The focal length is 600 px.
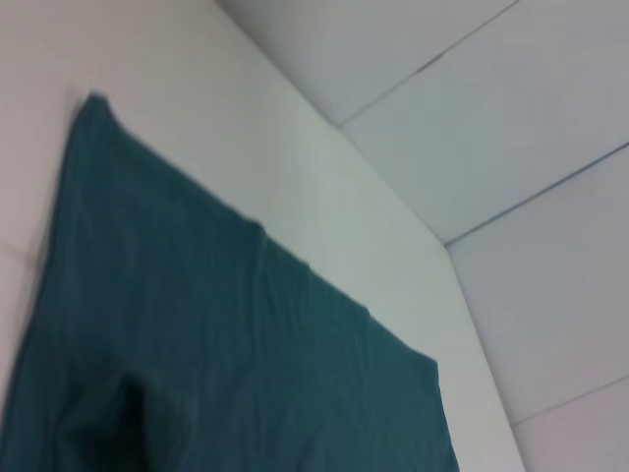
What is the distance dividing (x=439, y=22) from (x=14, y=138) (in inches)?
26.00

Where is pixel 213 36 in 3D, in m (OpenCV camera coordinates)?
(-0.114, -0.245, 0.724)

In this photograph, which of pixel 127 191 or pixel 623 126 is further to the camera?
pixel 623 126

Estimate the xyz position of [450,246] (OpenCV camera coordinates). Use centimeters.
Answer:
(28.5, 1.2, 120.4)

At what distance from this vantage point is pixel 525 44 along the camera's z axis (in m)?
0.895

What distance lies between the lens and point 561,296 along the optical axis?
3.341 feet

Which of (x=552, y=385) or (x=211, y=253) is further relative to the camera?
(x=552, y=385)

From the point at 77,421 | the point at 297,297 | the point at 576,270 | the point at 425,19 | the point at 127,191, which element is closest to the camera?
the point at 77,421

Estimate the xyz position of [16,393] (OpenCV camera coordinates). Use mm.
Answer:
(-132, 69, 273)

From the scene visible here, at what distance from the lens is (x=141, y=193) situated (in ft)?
1.416

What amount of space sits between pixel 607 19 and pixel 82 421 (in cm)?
89.5

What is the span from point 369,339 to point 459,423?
0.208 metres

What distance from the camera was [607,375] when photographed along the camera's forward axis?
914mm

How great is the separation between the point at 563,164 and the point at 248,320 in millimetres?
819

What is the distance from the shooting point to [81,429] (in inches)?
11.38

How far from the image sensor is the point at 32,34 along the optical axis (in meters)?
0.427

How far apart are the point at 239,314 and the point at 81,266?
0.144m

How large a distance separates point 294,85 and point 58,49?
1.630ft

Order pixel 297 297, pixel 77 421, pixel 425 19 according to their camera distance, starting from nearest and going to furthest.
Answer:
pixel 77 421 → pixel 297 297 → pixel 425 19

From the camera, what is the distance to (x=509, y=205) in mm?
1144

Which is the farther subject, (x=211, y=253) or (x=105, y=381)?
(x=211, y=253)

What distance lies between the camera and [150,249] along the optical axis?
40.9 centimetres

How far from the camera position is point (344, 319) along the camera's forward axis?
617 millimetres
